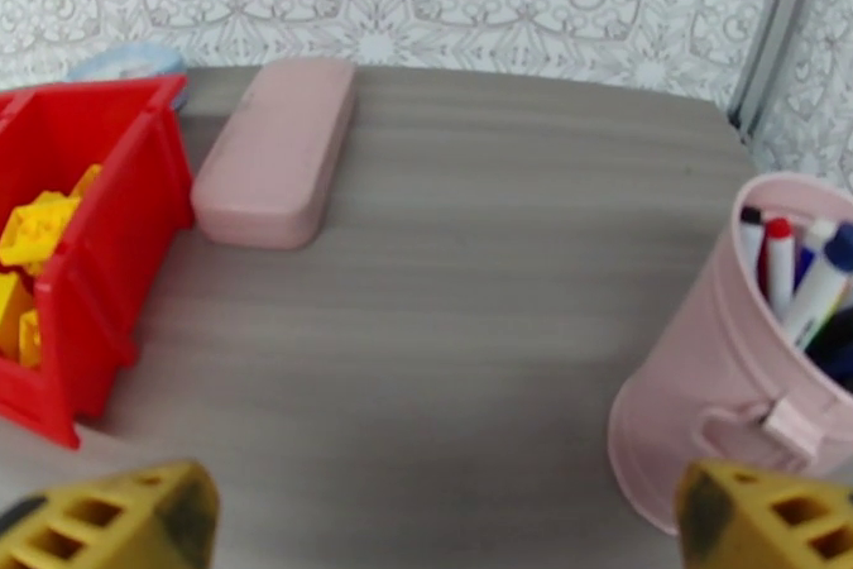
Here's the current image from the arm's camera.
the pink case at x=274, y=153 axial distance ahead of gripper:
204 millimetres
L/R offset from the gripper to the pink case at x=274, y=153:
98 millimetres to the left
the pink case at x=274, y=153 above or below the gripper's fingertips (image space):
above
